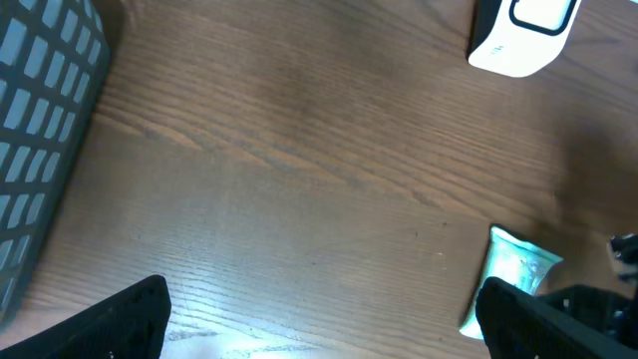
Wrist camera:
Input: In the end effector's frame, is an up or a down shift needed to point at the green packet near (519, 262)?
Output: Down
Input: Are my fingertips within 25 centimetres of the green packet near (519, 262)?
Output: Nope
